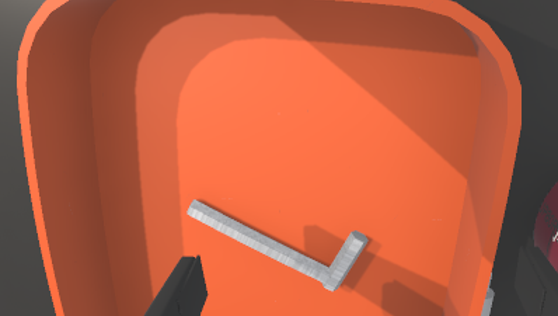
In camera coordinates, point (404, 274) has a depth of 9in.
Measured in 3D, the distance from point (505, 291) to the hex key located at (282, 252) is 4in.
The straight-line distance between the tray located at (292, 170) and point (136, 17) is 4in.
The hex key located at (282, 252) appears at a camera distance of 9in.
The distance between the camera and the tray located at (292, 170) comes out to 8in.
